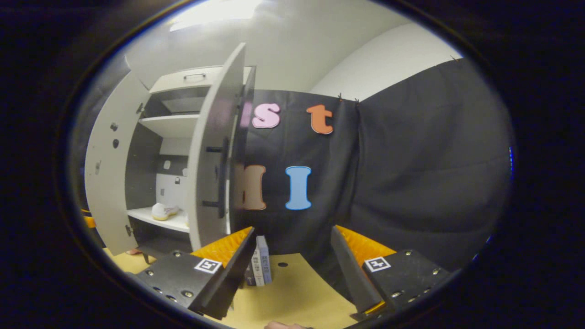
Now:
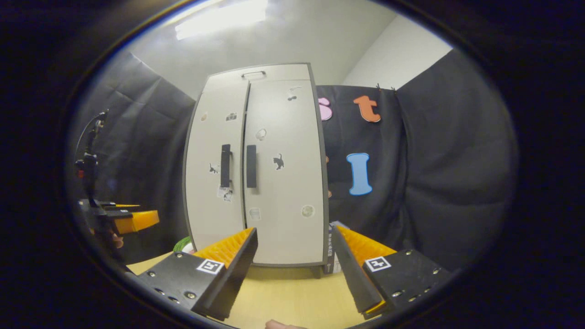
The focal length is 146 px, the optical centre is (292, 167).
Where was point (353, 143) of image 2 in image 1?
[296, 155]
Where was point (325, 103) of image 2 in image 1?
[275, 110]
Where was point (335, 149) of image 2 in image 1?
[274, 159]
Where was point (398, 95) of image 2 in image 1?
[360, 107]
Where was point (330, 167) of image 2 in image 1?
[266, 178]
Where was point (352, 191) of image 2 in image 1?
[288, 205]
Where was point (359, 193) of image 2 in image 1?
[296, 208]
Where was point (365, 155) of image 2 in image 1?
[307, 169]
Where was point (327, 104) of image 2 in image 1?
[277, 111]
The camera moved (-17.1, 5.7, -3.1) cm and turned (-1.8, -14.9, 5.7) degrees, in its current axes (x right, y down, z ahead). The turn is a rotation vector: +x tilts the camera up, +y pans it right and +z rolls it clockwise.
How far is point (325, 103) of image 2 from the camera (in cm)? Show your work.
In image 1: (275, 110)
Lens distortion: too large to triangulate
Depth ≈ 99.8 cm
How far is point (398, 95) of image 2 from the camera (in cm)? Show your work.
In image 1: (360, 107)
Lens distortion: too large to triangulate
Depth ≈ 87.0 cm
